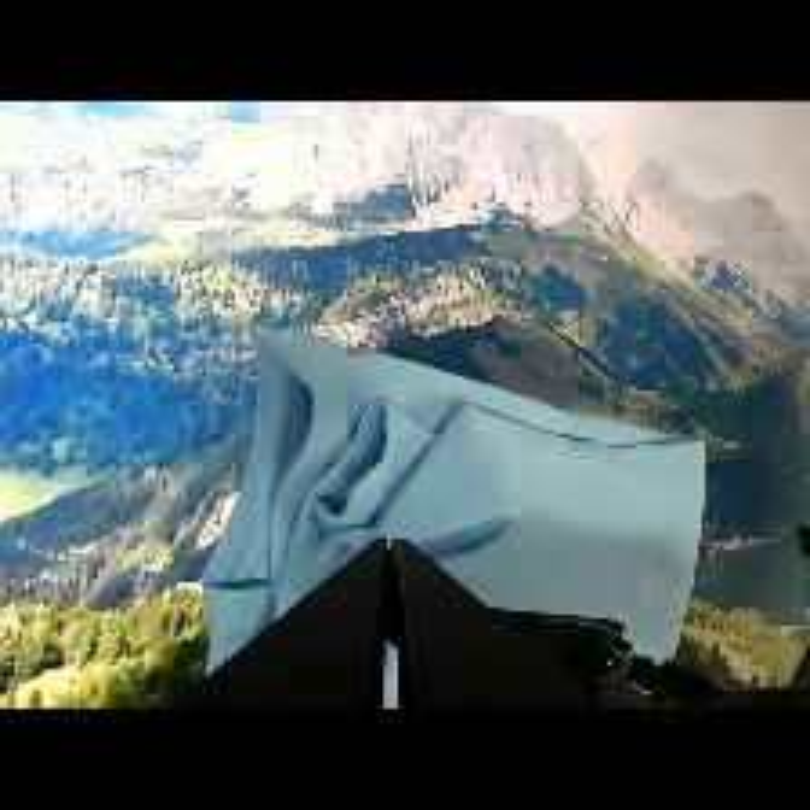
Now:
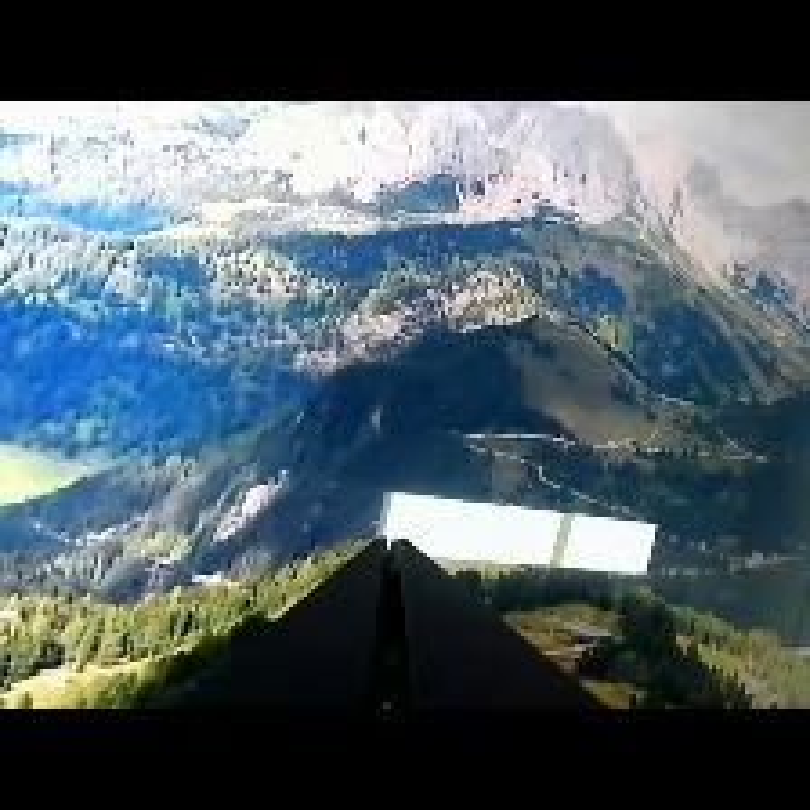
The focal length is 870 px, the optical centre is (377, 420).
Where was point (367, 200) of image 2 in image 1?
[324, 213]
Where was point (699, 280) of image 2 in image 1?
[659, 274]
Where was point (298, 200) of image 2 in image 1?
[256, 217]
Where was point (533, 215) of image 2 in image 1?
[489, 218]
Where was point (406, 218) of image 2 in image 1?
[365, 229]
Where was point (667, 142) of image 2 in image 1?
[618, 142]
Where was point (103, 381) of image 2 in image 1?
[75, 401]
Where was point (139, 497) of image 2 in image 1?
[118, 511]
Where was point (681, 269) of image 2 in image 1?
[641, 265]
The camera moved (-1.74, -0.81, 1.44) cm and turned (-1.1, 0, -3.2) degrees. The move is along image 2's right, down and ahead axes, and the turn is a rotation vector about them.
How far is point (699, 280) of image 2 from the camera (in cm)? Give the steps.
Same point in image 1: (659, 274)
Lens distortion: small
Corrected for the turn = (659, 274) rotated by (1.1, 0, 3.2) degrees = (668, 273)
Disparity in x = 668 - 699 = -31 px
Pixels from centre = 668 - 377 = 291 px
Depth = (focal length * move right - pixels from centre * move ahead) / disparity = (870 * (-1.74) - 291 * 1.44) / (-31) = (-1513.8 - 419.04) / (-31) = -1932.84 / (-31) = 62.3 cm
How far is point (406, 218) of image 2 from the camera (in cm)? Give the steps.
Same point in image 1: (365, 229)
Lens distortion: small
Corrected for the turn = (365, 229) rotated by (1.1, 0, 3.2) degrees = (376, 211)
Disparity in x = 376 - 406 = -30 px
Pixels from centre = 376 - 377 = -1 px
Depth = (focal length * move right - pixels from centre * move ahead) / disparity = (870 * (-1.74) - (-1) * 1.44) / (-30) = (-1513.8 - (-1.44)) / (-30) = -1512.36 / (-30) = 50.4 cm
